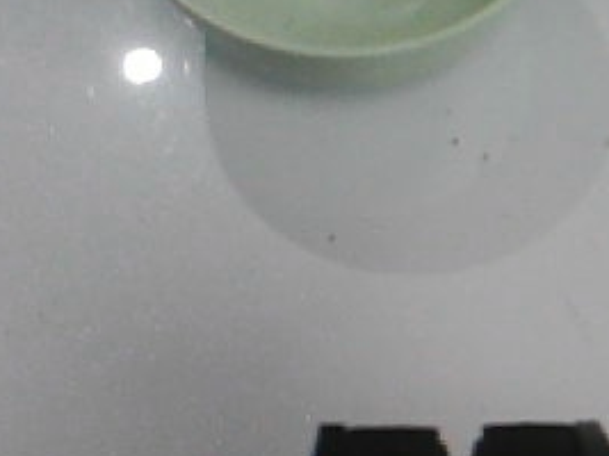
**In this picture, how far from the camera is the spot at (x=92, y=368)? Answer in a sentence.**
The depth is 35 cm.

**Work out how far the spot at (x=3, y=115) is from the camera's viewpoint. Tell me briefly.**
Maybe 38 cm.

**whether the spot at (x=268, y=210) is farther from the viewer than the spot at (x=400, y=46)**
yes

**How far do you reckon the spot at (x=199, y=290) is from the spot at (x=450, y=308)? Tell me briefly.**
Estimated: 8 cm.

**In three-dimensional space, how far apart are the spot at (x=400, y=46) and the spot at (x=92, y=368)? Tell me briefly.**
13 cm

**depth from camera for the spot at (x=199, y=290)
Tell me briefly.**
35 cm, roughly.

